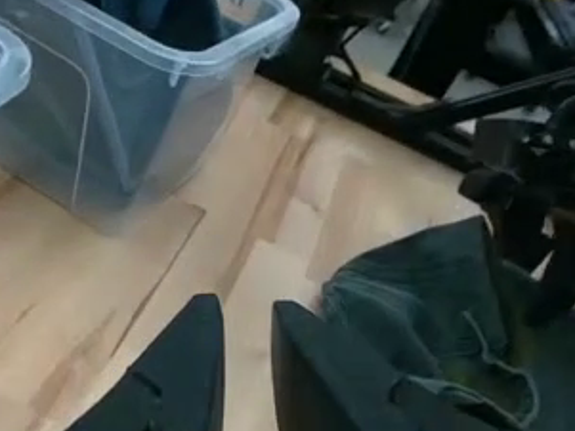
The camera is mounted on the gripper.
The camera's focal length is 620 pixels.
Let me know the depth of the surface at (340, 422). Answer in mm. 72 mm.
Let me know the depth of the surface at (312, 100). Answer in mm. 709 mm.
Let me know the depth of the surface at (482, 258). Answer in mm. 481 mm.
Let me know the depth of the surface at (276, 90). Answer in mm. 690 mm.
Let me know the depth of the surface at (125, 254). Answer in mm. 404 mm.
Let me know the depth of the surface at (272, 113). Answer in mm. 647 mm.
